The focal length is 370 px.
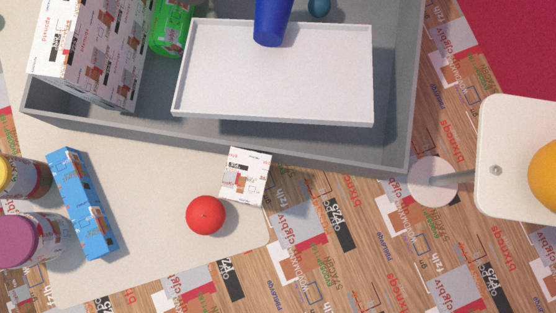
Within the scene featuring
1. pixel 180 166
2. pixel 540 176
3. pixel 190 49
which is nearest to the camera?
pixel 540 176

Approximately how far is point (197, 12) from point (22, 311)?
1.471 metres

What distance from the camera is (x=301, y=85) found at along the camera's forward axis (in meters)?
0.587

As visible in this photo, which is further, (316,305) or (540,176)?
(316,305)

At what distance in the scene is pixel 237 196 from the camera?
1.788ft

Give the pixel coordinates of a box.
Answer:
(82,203)

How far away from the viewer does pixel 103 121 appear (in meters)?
0.565

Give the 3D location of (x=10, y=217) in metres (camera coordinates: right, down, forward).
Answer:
(-0.398, 0.091, 0.553)

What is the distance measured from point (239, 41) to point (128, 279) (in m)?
0.453

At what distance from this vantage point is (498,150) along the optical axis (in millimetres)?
407

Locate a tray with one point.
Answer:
(277, 76)

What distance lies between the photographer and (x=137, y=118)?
68.7 cm

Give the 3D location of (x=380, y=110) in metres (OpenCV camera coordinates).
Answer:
(0.195, -0.087, 0.710)

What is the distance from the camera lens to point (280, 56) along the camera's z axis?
24.07 inches

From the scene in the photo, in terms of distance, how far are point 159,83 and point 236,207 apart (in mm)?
274

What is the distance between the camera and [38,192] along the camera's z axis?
0.631m

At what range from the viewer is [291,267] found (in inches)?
26.20

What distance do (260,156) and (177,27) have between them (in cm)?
28.9

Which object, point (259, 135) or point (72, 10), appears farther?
point (259, 135)

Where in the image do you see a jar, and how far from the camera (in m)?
(31, 238), 0.550 m
